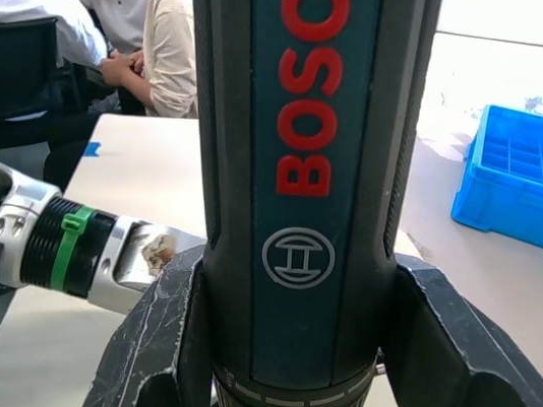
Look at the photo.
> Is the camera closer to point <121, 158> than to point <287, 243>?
No
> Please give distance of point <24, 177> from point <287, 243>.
About 25.6 cm
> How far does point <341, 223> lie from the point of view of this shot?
About 6.3 cm
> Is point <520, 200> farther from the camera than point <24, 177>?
Yes
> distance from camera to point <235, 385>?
About 8.1 cm
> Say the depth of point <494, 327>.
About 6.3 cm
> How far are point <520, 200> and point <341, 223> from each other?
About 46.4 cm
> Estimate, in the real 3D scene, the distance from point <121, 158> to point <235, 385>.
About 49.5 cm
